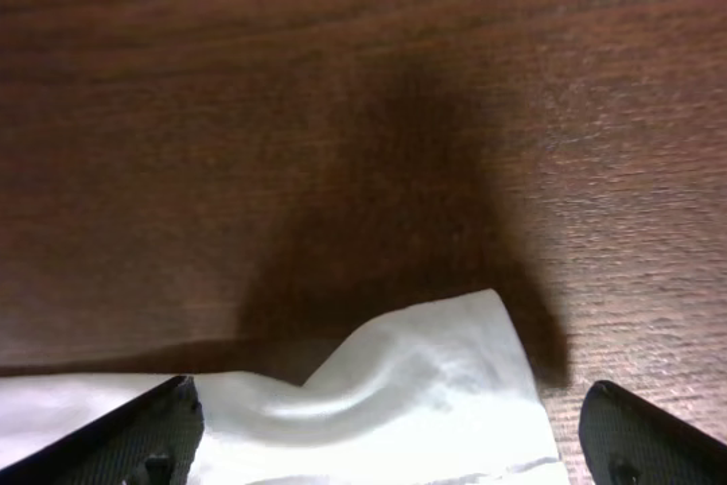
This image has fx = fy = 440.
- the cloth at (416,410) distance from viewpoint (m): 0.10
